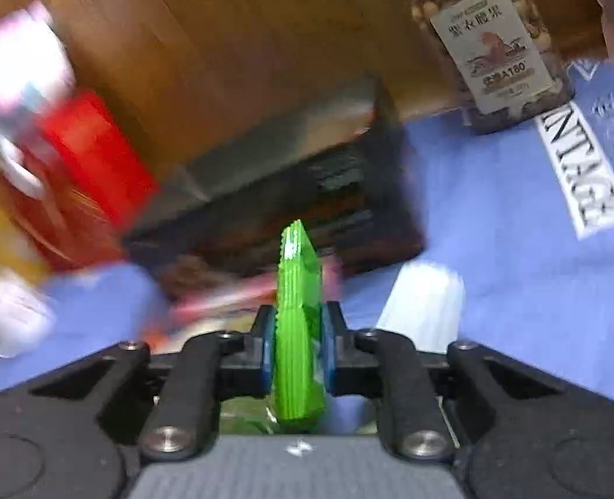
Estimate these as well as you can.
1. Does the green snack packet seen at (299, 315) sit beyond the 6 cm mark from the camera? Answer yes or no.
yes
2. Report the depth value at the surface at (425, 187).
Maybe 30.8 cm.
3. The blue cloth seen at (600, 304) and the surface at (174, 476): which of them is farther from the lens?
Looks like the blue cloth seen at (600, 304).
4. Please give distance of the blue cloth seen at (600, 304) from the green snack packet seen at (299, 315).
13.2 cm or so.
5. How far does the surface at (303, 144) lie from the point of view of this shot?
I'd say 25.5 cm.
